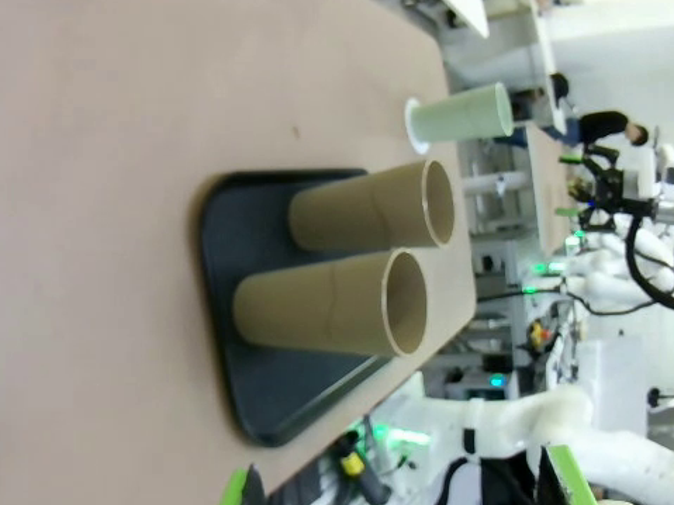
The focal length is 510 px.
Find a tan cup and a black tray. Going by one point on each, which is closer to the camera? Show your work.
Tan cup: pixel (358, 304), depth ≈ 37.2 cm
Black tray: pixel (279, 388), depth ≈ 50.1 cm
Depths: 37.2 < 50.1
Closer: tan cup
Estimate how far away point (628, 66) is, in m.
3.779
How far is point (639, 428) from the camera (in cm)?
207.2
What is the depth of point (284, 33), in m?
0.541
